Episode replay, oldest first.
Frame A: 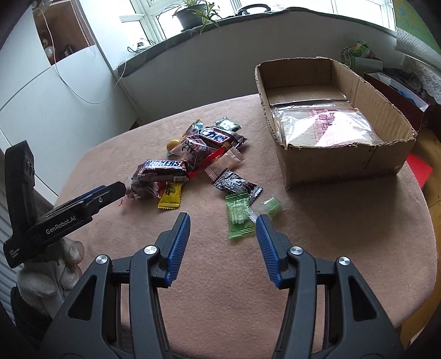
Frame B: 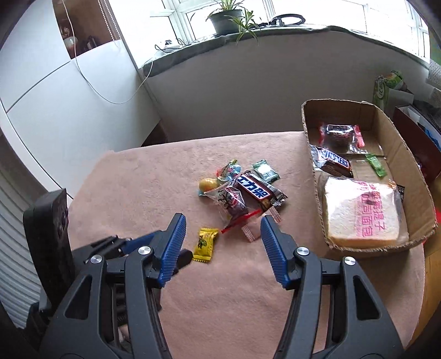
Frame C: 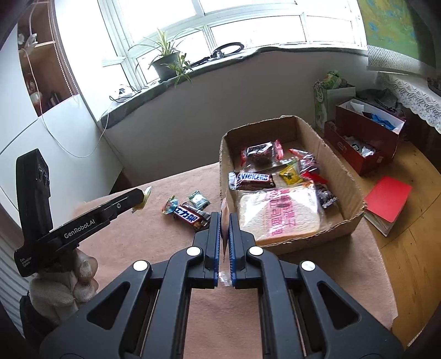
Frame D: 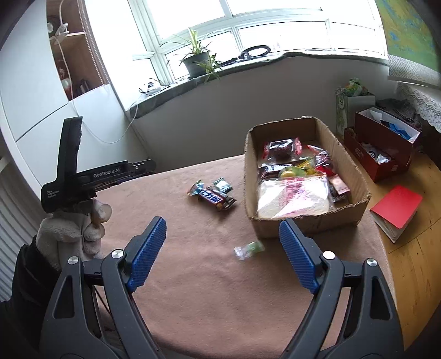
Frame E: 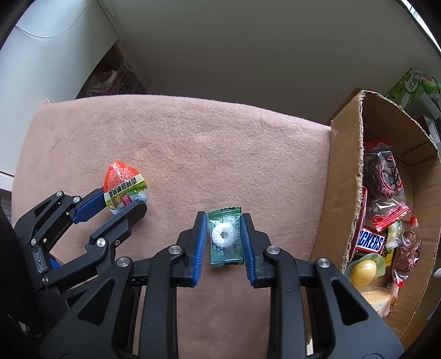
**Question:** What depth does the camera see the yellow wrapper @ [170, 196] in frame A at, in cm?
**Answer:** 20.6 centimeters.

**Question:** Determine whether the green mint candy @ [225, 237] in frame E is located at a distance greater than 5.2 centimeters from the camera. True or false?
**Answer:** True.

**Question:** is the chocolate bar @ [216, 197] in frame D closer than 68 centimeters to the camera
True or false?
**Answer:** True.

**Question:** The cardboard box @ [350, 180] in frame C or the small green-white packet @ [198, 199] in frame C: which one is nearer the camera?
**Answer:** The cardboard box.

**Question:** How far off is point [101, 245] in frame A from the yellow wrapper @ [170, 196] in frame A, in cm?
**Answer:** 13.9 centimeters.

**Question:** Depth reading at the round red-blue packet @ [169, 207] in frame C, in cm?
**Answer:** 30.5 centimeters.

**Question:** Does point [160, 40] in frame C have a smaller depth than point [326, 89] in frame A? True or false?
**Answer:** False.

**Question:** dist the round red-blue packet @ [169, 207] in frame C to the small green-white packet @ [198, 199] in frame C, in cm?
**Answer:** 5.7 centimeters.

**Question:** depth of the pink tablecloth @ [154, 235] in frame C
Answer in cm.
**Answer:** 28.8 centimeters.

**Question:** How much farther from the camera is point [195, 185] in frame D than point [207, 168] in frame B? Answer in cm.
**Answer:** 5.6 centimeters.

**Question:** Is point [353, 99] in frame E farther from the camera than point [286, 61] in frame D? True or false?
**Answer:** False.

